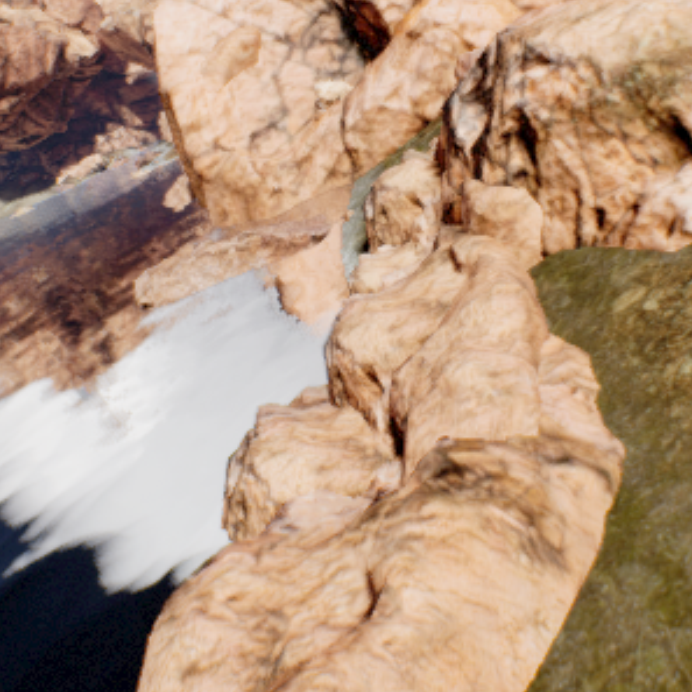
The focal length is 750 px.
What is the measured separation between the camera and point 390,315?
24746mm

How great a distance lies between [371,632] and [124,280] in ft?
164

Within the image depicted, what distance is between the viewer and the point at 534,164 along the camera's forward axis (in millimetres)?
25288

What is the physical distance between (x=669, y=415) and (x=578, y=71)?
12.5 meters

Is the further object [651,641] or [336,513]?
[336,513]

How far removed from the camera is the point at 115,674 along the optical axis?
21268 mm

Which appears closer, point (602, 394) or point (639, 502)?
point (639, 502)

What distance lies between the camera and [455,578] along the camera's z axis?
1346cm

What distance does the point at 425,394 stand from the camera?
773 inches

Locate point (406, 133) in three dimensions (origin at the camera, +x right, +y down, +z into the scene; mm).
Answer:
(4447, -15659, 52564)

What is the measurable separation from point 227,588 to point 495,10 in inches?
1958

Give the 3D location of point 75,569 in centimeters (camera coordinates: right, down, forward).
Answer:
(-876, 692, 2625)

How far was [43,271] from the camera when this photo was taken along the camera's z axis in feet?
250

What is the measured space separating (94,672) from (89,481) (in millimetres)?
10703

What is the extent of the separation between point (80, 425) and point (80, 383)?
18.6 feet

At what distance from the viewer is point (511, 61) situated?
2570 centimetres

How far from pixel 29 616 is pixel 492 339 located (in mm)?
16704

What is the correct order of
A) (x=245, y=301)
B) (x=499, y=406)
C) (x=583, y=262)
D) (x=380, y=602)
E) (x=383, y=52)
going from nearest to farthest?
1. (x=380, y=602)
2. (x=499, y=406)
3. (x=583, y=262)
4. (x=245, y=301)
5. (x=383, y=52)

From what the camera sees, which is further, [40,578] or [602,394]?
[40,578]

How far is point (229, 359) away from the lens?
118 ft

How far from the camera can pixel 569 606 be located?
14470 millimetres

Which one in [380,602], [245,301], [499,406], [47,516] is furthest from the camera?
[245,301]

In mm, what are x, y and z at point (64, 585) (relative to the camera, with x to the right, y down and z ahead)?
(-8916, 7260, 25732)
